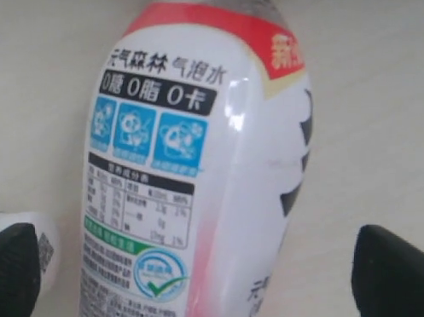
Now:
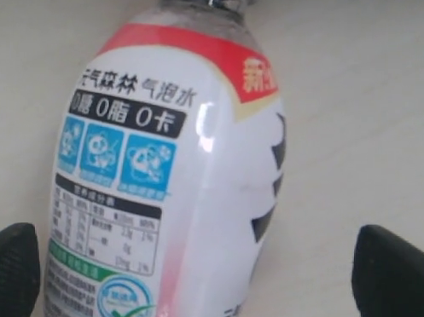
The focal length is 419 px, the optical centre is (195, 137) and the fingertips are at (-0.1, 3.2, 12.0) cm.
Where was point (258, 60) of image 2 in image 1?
[286, 36]
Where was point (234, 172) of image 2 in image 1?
[264, 148]
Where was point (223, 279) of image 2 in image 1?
[253, 252]
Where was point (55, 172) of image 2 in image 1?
[87, 151]
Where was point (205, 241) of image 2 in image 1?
[236, 215]
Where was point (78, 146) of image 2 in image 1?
[111, 125]
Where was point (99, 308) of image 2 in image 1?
[135, 280]
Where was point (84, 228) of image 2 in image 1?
[119, 204]
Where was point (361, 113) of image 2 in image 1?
[385, 88]
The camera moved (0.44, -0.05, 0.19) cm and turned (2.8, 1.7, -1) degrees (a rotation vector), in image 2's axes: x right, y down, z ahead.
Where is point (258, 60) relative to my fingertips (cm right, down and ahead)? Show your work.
Match in image 1: (286, 36)
Lens distortion: small
With the camera's turn undone = (286, 36) rotated by (-2.8, -1.7, 1) degrees = (274, 59)
Shift in x = 274 − 258 = 16 px
Pixels from centre = 274 − 195 = 79 px
Depth = (focal length × move right − pixels from centre × move ahead) / shift = (419 × 0.44 − 79 × 0.19) / 16 = (184.36 − 15.01) / 16 = 169.35 / 16 = 10.6 cm
Right of the camera = (x − centre x) × depth / focal length = (258 − 195) × 10.6 / 419 = 1.6 cm
Down from the camera = (y − centre y) × depth / focal length = (60 − 137) × 10.6 / 419 = -1.9 cm
Offset = (right, down, depth) − fingertips = (1.6, -1.9, 10.6) − (-0.1, 3.2, 12.0) = (1.7, -5.1, -1.4) cm
Between the fingers? no
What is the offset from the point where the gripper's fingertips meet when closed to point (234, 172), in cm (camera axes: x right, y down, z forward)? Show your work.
Match in image 1: (264, 148)
Lens distortion: small
With the camera's turn undone = (264, 148) rotated by (-2.8, -1.7, 1) degrees = (251, 170)
Shift in x = 251 − 234 = 17 px
Pixels from centre = 251 − 195 = 56 px
Depth = (focal length × move right − pixels from centre × move ahead) / shift = (419 × 0.44 − 56 × 0.19) / 17 = (184.36 − 10.64) / 17 = 173.72 / 17 = 10.2 cm
Right of the camera = (x − centre x) × depth / focal length = (234 − 195) × 10.2 / 419 = 0.9 cm
Down from the camera = (y − centre y) × depth / focal length = (172 − 137) × 10.2 / 419 = 0.9 cm
Offset = (right, down, depth) − fingertips = (0.9, 0.9, 10.2) − (-0.1, 3.2, 12.0) = (1.0, -2.3, -1.8) cm
Between the fingers? no
